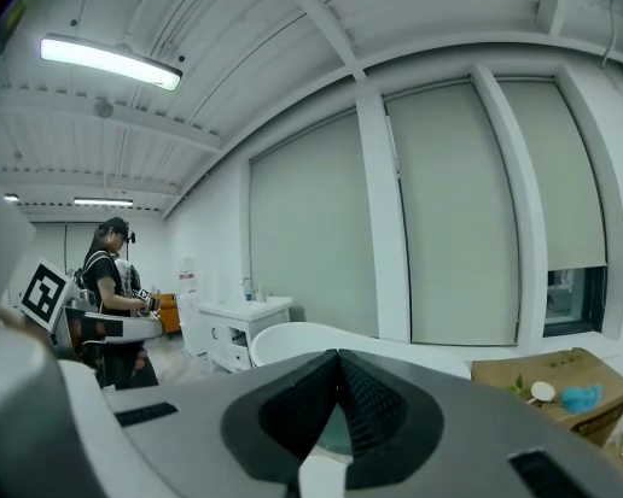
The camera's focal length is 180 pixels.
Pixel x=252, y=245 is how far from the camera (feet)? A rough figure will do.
7 feet.
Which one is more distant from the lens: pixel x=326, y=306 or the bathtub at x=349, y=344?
Pixel x=326, y=306.
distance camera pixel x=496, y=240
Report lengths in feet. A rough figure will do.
3 feet.
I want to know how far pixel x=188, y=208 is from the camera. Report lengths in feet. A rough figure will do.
10 feet.
